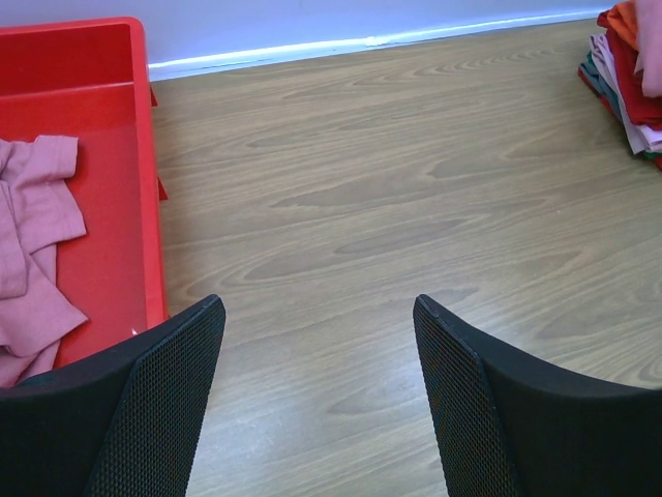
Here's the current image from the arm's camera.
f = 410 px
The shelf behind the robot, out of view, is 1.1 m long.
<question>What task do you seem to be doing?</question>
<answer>Probably sorting or folding cloth items</answer>
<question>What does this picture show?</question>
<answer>It shows a gripper above a wooden-looking surface, with a red bin holding pink cloth on one side and a pile of folded fabric on the other.</answer>
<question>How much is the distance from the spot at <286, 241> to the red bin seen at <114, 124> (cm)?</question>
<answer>Approximately 26.2 centimetres.</answer>
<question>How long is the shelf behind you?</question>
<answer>The shelf is 1.1 m long.</answer>
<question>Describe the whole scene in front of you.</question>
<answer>Two dark gripper fingers reach in over a wood-grain surface. On the left is a red bin with pink cloth inside, and at the top right is a stack of folded fabric in several colours, including orange, red and pink. A pale bluish surface runs along the back.</answer>
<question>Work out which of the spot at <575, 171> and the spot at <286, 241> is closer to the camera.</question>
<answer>Closer: the spot at <286, 241></answer>
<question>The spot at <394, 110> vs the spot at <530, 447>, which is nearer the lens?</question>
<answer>It looks like the spot at <530, 447> is nearer.</answer>
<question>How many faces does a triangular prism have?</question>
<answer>Five faces</answer>
